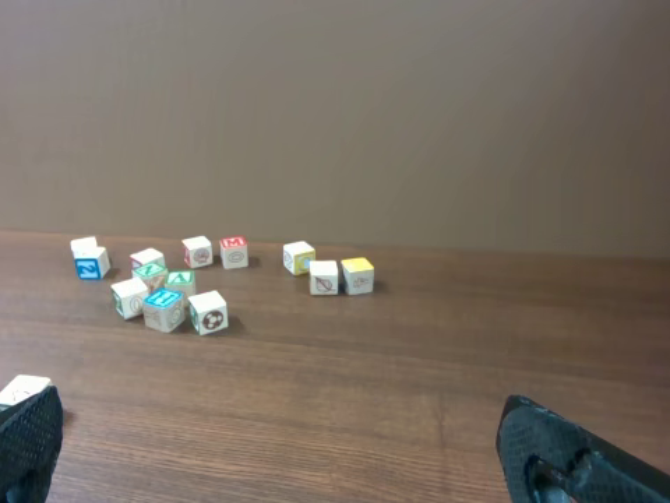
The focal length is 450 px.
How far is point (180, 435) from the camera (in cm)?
33.2
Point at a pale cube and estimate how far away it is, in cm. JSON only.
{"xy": [25, 382], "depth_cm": 34.5}
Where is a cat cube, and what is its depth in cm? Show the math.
Pixel: (358, 266)
Endpoints: (356, 259), (361, 292)
Apparent size = √((361 − 356)² + (292 − 259)²) = 33 px
Real size ≈ 3.8 cm
Distance = focal length × real size ÷ apparent size = 450 × 3.8 ÷ 33 = 51.8 cm
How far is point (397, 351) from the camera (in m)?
0.416
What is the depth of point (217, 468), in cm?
30.5
